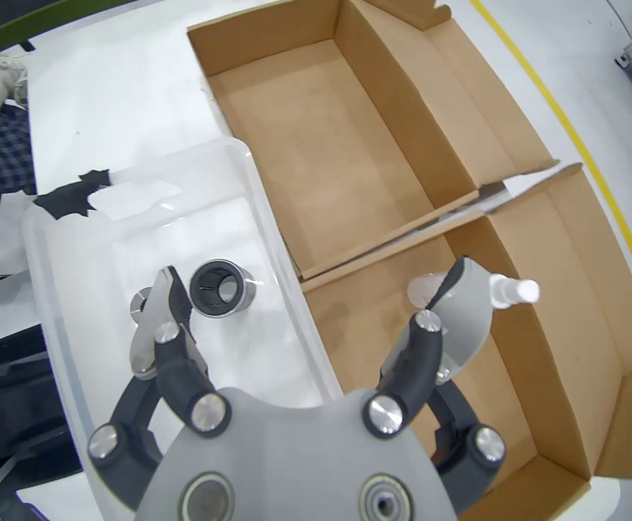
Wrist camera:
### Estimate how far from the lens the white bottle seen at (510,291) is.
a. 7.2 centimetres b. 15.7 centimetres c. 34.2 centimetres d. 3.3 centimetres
b

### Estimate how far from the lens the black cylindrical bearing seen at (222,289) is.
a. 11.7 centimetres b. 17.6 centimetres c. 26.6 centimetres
c

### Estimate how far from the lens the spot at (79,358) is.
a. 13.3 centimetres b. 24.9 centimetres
b

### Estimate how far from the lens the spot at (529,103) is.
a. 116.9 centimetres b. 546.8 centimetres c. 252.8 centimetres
a

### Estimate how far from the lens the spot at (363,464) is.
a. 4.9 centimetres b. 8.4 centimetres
a

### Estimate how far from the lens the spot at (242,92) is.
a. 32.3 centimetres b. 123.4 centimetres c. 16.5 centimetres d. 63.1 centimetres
a

